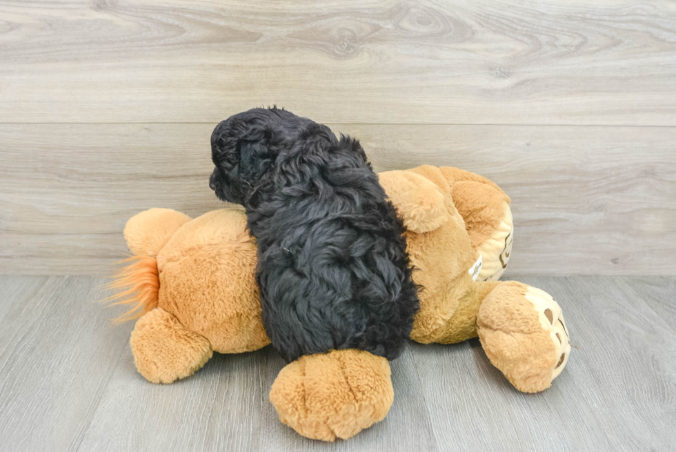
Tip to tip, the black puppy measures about 0.264m.
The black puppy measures 0.135m across.
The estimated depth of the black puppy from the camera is 0.587m.
